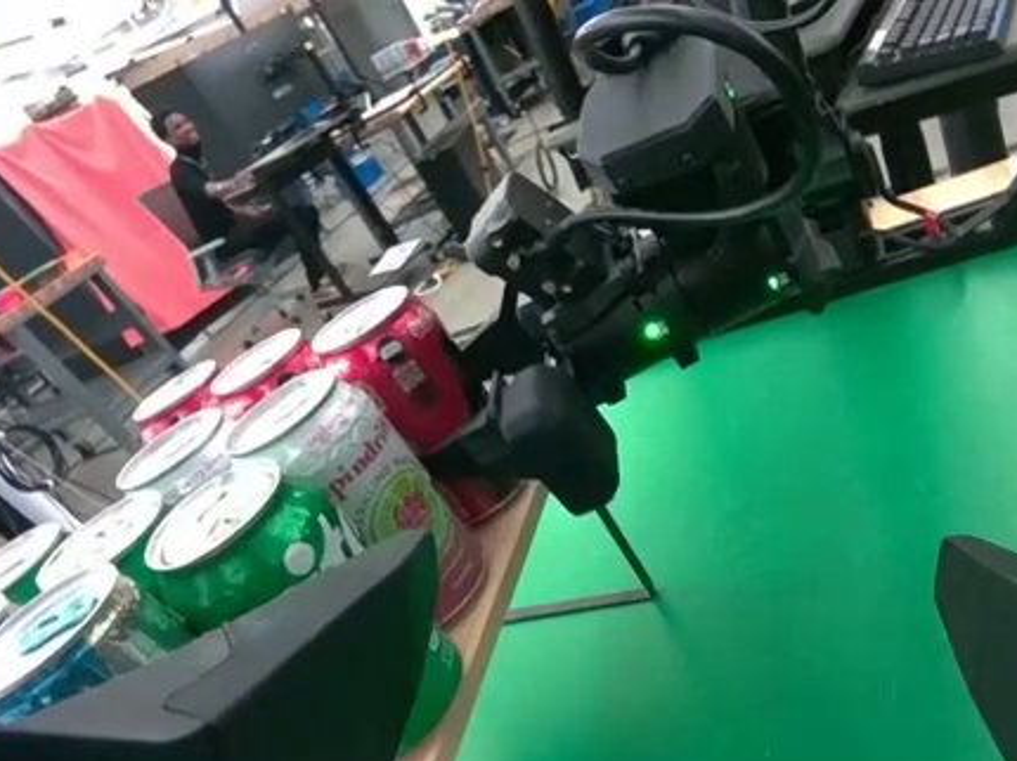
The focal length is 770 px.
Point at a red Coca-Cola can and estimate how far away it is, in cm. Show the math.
Location: (178, 398)
Edge pixels: (134, 424), (211, 377)
Size in pixels = sqrt((211 - 134)^2 + (424 - 377)^2) = 90 px
Real size: about 4.9 cm
Depth = focal length * real size / size in pixels = 770 * 4.9 / 90 = 41.9 cm
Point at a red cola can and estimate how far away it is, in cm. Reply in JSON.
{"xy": [384, 343], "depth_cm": 35.8}
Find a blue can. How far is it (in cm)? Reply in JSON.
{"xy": [95, 627], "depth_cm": 22.1}
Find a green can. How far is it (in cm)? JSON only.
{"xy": [251, 532], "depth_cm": 24.9}
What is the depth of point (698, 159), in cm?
28.8
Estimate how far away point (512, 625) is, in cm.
57.0
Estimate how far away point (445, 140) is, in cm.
432.4
